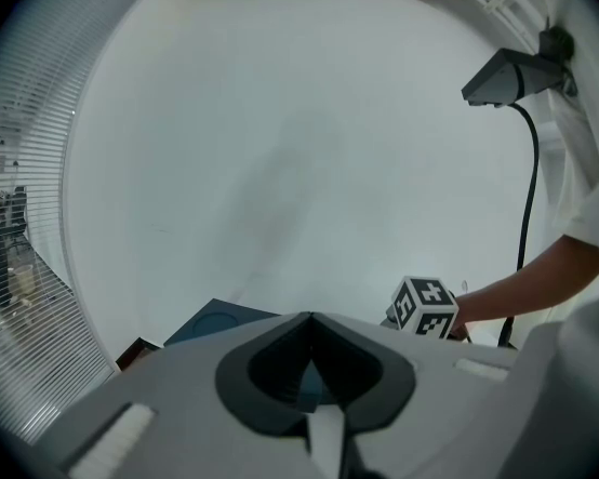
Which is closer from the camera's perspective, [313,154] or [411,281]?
[411,281]

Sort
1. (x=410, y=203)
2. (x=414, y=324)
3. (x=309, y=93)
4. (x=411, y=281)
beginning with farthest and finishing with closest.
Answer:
(x=410, y=203) > (x=309, y=93) > (x=411, y=281) > (x=414, y=324)

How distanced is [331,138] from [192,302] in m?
0.86

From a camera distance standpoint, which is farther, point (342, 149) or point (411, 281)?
point (342, 149)

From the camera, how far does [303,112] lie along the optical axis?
46.5cm

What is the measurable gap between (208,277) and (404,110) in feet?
3.27

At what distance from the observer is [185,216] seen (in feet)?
1.80

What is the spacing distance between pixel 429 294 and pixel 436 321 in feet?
0.12

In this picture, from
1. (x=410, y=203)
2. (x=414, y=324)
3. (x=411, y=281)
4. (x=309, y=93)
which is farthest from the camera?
(x=410, y=203)

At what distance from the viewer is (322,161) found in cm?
50.5

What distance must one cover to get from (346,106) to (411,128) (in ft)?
0.85

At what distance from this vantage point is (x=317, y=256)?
0.59 m

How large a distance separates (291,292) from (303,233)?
0.23 m

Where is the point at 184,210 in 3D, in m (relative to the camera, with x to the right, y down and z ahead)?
(-0.430, -0.106, 0.543)

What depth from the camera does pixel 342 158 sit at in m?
0.50

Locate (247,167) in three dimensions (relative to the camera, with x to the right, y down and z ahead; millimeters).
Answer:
(-179, -243, 514)

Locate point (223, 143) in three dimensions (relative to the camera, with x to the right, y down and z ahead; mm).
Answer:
(-267, -328, 491)

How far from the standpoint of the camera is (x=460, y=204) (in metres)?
0.50

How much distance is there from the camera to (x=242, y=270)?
1.977 ft

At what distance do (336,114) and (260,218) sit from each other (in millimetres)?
450

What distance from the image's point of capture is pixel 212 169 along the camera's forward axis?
512 mm

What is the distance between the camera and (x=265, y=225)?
1.846 ft
